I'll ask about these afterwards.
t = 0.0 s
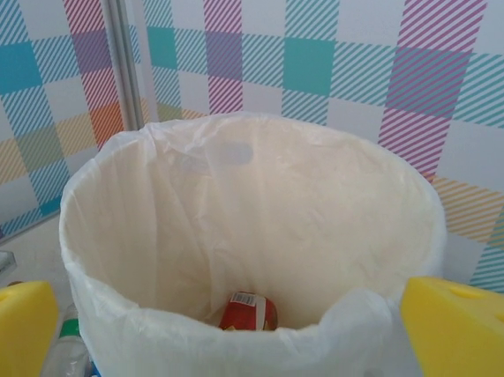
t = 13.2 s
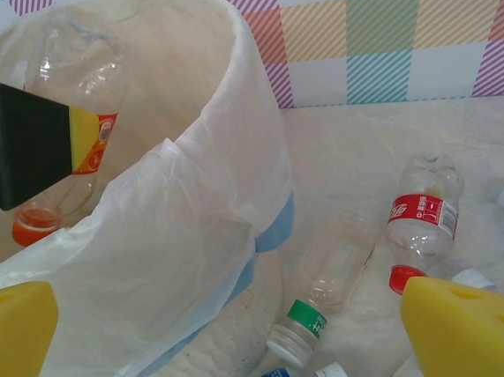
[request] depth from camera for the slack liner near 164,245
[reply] 12.9 centimeters.
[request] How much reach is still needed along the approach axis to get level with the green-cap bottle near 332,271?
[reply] 21.9 centimeters.
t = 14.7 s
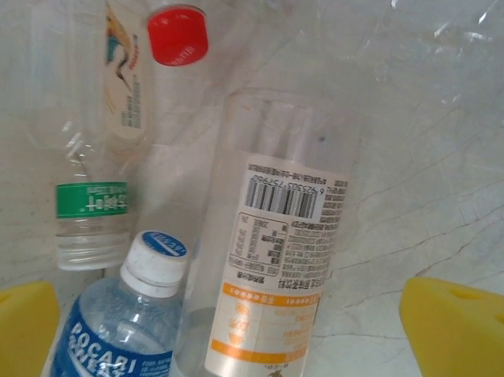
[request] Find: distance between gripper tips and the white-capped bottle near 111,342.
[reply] 9.0 centimeters.
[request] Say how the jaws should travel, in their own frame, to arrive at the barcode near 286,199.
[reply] Right: 2.1 centimeters, up: 0.9 centimeters and forward: 3.6 centimeters.
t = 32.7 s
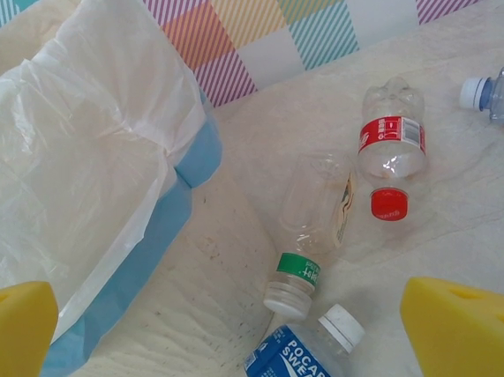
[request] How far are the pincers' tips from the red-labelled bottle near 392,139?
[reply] 28.7 centimeters.
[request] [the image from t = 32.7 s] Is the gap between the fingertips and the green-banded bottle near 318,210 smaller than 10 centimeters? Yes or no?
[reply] No.
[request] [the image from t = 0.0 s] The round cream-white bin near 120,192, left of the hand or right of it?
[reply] Left.
